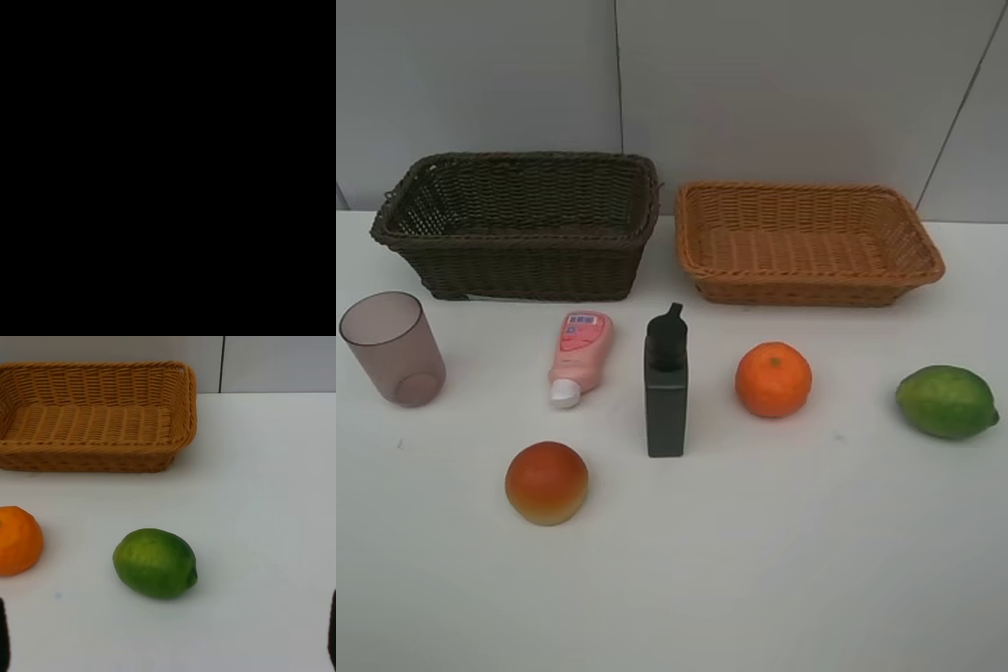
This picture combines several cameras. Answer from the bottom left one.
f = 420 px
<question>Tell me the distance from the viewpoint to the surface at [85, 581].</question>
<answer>approximately 43.7 centimeters</answer>
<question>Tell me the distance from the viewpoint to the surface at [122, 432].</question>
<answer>approximately 59.8 centimeters</answer>
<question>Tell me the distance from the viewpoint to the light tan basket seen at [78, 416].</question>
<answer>approximately 63.0 centimeters</answer>
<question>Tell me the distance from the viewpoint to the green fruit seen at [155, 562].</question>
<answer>approximately 38.5 centimeters</answer>
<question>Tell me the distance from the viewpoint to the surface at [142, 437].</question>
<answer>approximately 58.7 centimeters</answer>
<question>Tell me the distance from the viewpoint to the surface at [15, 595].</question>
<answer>approximately 42.8 centimeters</answer>
